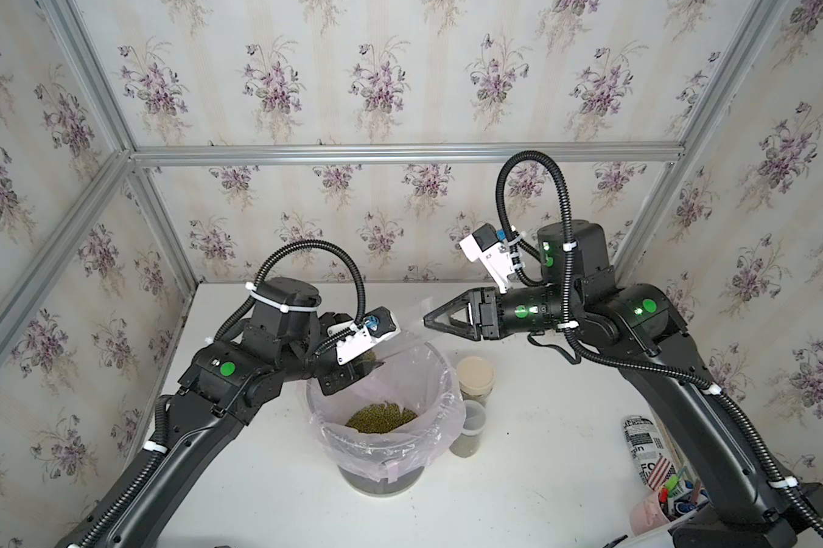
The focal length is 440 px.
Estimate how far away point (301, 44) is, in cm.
83.6
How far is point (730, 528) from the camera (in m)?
0.420
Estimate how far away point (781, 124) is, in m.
0.773
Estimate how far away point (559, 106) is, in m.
0.930
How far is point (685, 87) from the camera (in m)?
0.896
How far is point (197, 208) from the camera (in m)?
1.088
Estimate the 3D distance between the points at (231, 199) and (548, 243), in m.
0.835
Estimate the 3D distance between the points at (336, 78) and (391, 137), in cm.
16.2
